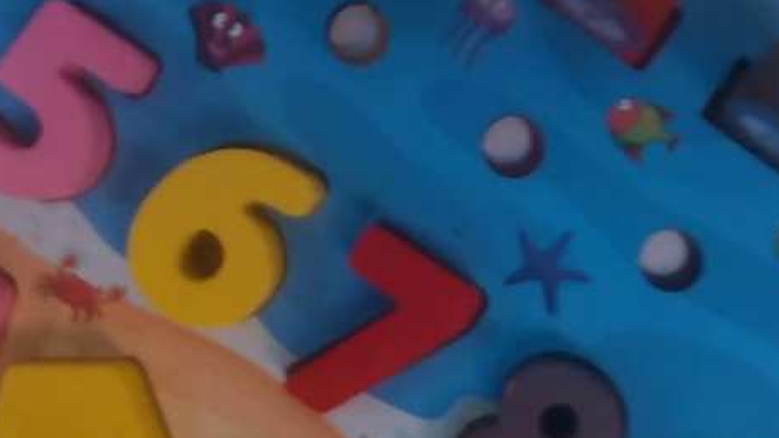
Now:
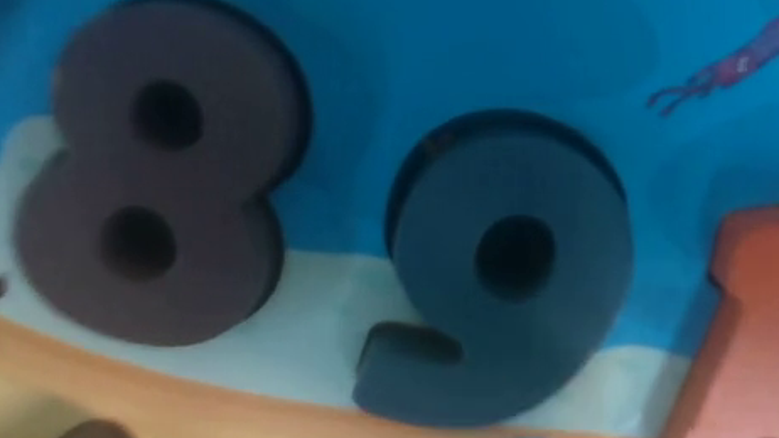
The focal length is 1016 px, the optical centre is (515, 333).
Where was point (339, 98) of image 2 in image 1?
[645, 436]
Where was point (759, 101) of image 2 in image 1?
out of view
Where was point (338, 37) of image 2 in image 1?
[655, 405]
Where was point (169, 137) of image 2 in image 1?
[552, 432]
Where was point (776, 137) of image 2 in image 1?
out of view
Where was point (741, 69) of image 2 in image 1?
out of view
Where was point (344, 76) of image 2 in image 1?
[652, 425]
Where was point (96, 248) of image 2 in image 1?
out of view
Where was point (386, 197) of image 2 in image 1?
out of view
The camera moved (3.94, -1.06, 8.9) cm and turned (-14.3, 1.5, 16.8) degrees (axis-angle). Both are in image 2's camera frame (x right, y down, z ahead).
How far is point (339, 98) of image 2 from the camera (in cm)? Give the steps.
In image 1: (645, 436)
Lens distortion: small
Corrected for the turn = (645, 436) rotated by (14.3, -1.5, -16.8) degrees = (607, 146)
Disparity in x = 607 - 339 = 268 px
Pixels from centre = 607 - 515 = 92 px
Depth = (focal length * move right - pixels from centre * move ahead) / disparity = (1016 * 3.94 - 92 * 8.9) / 268 = (4003.04 - 818.8) / 268 = 3184.24 / 268 = 11.9 cm
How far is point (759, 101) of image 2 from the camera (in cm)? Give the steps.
In image 1: out of view, so can't triangulate
Depth ≈ 12.4 cm
